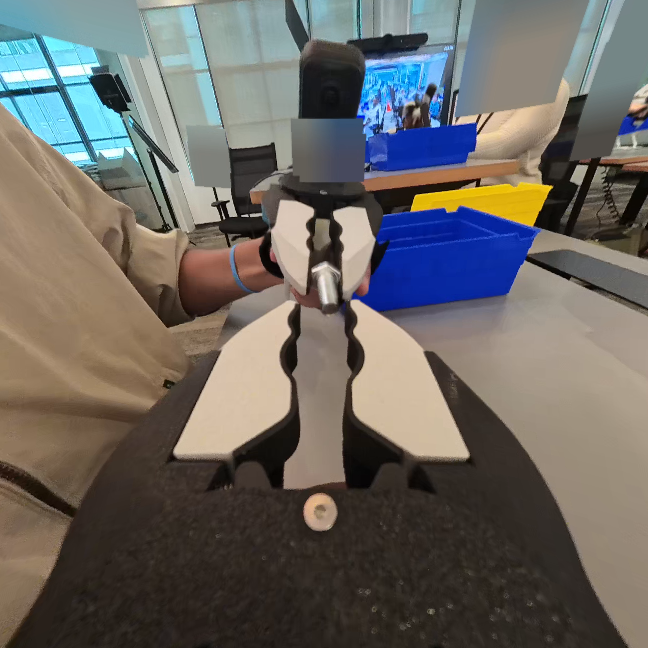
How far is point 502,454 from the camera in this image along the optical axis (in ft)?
0.206

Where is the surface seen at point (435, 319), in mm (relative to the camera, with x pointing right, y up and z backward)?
(163, 7, -397)

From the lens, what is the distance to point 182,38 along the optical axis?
3.694 metres

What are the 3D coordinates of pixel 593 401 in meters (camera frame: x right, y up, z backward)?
(0.253, -0.073, -0.256)

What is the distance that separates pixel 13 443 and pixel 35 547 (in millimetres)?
67

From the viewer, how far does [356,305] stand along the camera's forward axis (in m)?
0.120

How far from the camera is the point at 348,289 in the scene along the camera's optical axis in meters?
0.158

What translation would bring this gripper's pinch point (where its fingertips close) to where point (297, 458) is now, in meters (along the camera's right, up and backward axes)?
(-0.023, -0.127, -0.093)

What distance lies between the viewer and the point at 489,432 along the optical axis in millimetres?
68

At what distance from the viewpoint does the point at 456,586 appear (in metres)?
0.041

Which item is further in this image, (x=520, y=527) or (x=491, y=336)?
(x=491, y=336)

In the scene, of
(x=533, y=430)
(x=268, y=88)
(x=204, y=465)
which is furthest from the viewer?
(x=268, y=88)

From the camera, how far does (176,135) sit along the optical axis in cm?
416.2

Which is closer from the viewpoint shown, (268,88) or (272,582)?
(272,582)

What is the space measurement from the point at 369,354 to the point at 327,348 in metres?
0.272

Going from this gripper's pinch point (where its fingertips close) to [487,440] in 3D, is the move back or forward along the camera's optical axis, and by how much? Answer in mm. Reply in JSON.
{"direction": "back", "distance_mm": 78}

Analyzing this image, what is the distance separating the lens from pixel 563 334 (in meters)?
0.342

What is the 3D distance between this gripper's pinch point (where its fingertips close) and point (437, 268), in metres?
0.305

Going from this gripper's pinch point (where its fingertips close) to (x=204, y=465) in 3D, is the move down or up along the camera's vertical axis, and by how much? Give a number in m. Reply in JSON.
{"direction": "down", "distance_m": 0.041}

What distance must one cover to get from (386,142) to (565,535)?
975 mm

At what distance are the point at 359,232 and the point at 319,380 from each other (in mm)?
184

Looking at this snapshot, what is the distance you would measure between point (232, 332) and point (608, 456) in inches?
16.91

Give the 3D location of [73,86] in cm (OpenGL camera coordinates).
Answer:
(-329.1, 311.4, -356.5)

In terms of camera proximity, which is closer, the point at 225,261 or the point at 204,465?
the point at 204,465

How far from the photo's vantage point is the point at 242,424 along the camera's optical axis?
69 millimetres

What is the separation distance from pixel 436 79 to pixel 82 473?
457.1 centimetres

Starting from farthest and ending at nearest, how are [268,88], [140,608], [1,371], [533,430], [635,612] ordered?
1. [268,88]
2. [533,430]
3. [1,371]
4. [635,612]
5. [140,608]
